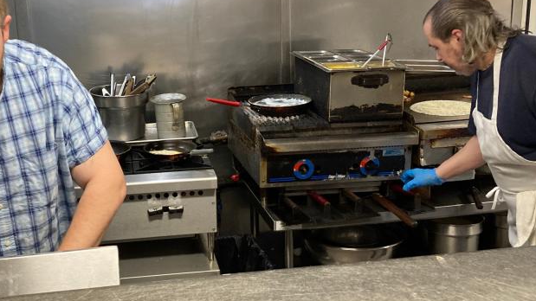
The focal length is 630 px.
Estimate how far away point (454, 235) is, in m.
3.096
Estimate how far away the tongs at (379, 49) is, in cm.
292.4
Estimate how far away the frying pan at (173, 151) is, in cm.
293.8
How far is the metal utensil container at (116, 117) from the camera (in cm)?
292.2
